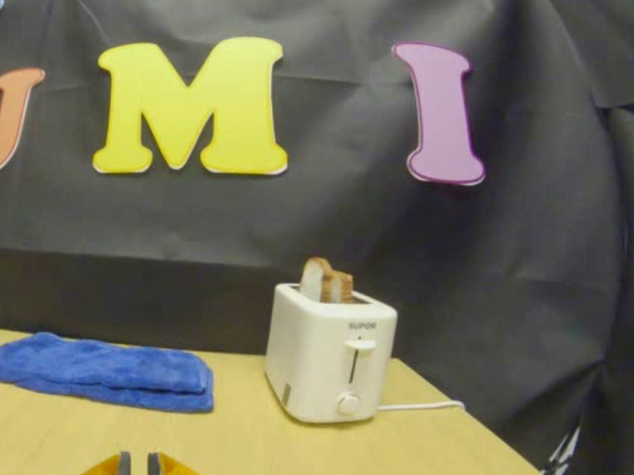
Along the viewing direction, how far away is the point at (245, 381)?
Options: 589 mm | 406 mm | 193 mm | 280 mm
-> 589 mm
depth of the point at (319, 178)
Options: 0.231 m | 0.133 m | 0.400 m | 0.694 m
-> 0.694 m
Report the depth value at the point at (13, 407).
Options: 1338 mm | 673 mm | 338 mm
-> 338 mm
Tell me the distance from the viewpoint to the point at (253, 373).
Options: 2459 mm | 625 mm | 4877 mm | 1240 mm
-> 625 mm
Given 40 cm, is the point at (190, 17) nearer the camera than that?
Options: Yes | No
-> No
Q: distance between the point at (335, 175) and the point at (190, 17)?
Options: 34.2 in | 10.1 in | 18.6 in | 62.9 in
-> 18.6 in
